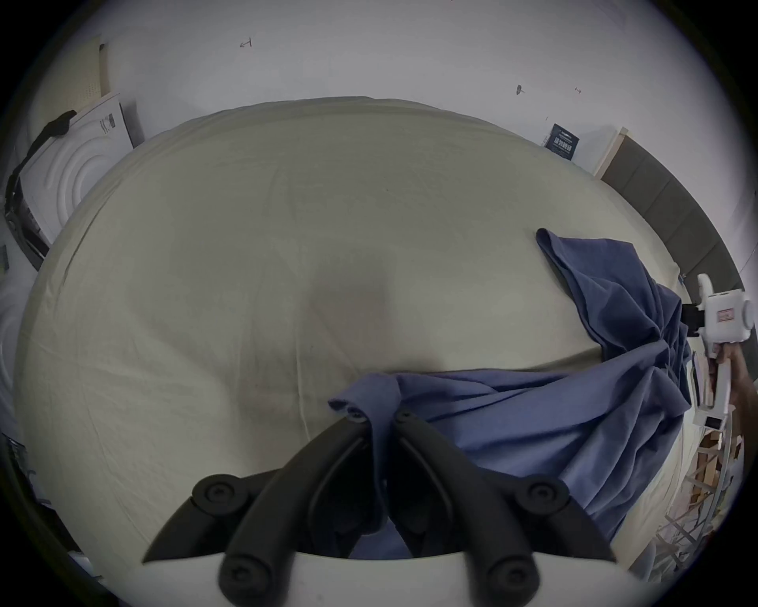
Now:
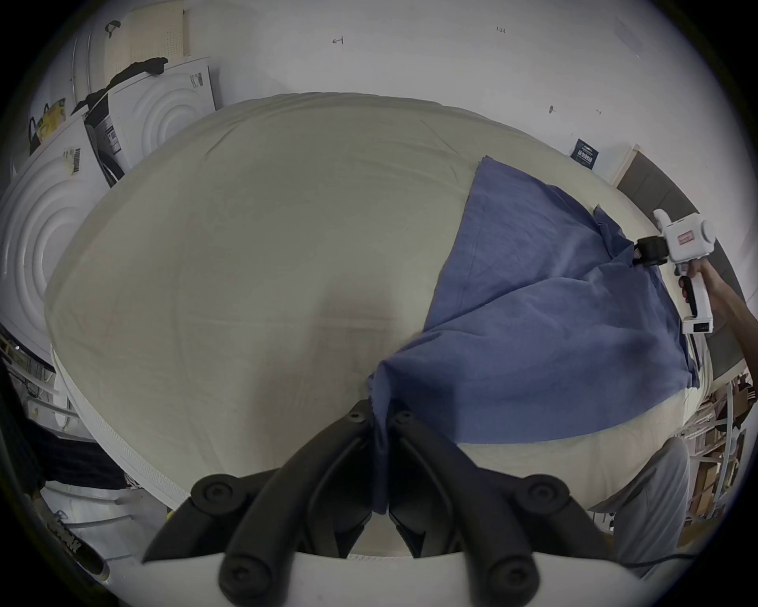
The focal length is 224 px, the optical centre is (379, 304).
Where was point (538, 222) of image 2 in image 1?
hidden
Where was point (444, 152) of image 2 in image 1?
[260, 222]
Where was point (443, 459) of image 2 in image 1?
on the gripper
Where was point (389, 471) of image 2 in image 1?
on the gripper
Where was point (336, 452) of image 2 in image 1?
on the gripper
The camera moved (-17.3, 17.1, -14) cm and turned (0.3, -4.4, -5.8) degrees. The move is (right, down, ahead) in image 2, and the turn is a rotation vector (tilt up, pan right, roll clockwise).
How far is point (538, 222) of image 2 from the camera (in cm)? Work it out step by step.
Match in image 1: hidden, so can't triangulate
Depth by eye ≈ 21.6 cm
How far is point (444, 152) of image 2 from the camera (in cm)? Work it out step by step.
Match in image 1: (260, 222)
Lens distortion: too large to triangulate
Depth by eye ≈ 29.3 cm
